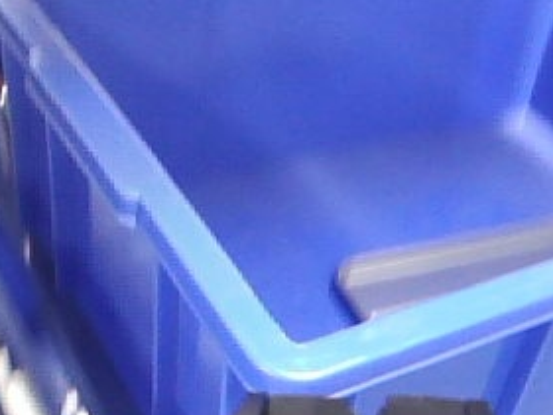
Depth estimate for point [152, 105], please. Give it in cm. Format: JSON
Answer:
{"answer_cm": 63}
Could you check which is nearer to the camera, point [300, 414] or point [408, 16]? Format: JSON
Answer:
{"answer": "point [300, 414]"}
Of the two, point [376, 148] and point [46, 97], which is closest to the camera? Format: JSON
Answer:
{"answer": "point [46, 97]"}
Which is farther out, point [77, 144] or point [296, 193]? Format: JSON
Answer:
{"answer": "point [296, 193]"}
how far apart point [46, 97] and point [152, 105]
Give it in cm. Format: JSON
Answer:
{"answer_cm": 18}
